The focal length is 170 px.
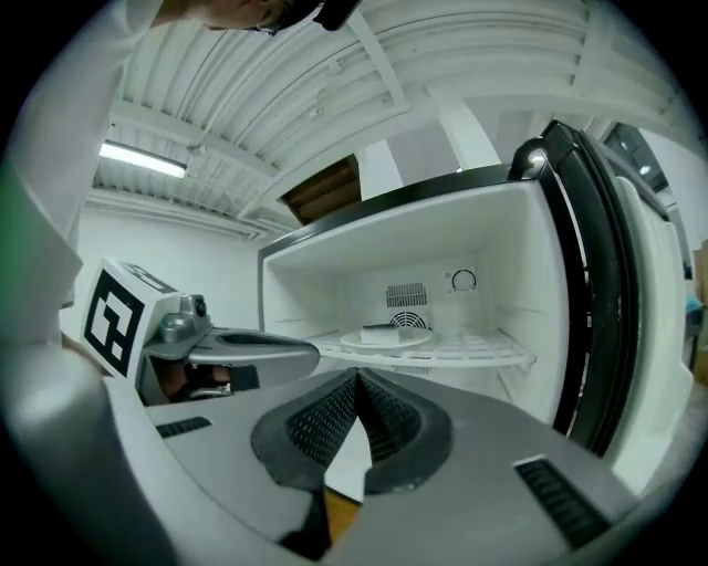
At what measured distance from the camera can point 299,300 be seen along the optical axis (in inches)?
18.48

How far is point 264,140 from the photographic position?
2066 millimetres

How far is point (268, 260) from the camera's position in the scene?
1.310 feet

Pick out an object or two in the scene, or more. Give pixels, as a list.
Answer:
- white plate (413, 339)
- wire shelf (476, 355)

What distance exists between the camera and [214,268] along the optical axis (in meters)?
3.77

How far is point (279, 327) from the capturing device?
40.8 cm

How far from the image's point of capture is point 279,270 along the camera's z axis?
0.43 m

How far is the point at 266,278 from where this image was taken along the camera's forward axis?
1.319ft
